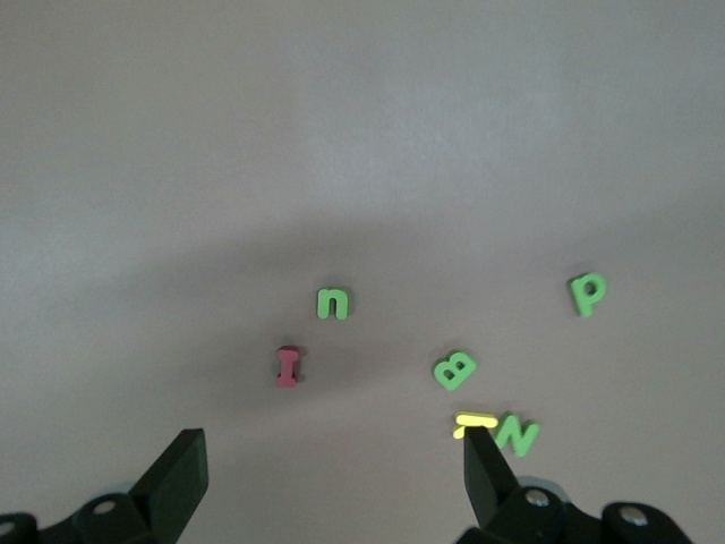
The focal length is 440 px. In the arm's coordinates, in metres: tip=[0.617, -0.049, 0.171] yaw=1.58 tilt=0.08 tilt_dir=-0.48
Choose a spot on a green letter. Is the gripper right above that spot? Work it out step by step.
Green letter: pixel (325, 295)
Spot straight below the gripper: (356, 311)
Offset right in the picture ≈ -0.023 m
Offset up in the picture ≈ 0.014 m
Picture right, in the arm's axes = (cos(yaw), sin(yaw)) = (cos(1.58), sin(1.58)) = (-0.009, 1.000)
Picture up, in the arm's axes = (-sin(yaw), cos(yaw)) = (-1.000, -0.009)
Move = offset right × picture right + offset up × picture up = -0.023 × (-0.009, 1.000) + 0.014 × (-1.000, -0.009) = (-0.014, -0.023) m
New position = tip + move = (0.617, -0.049) + (-0.014, -0.023) = (0.603, -0.072) m
Length of the move = √((-0.014)² + (-0.023)²) = 0.027 m
Lined up (within 0.02 m)? 0.027 ≥ 0.02, so no
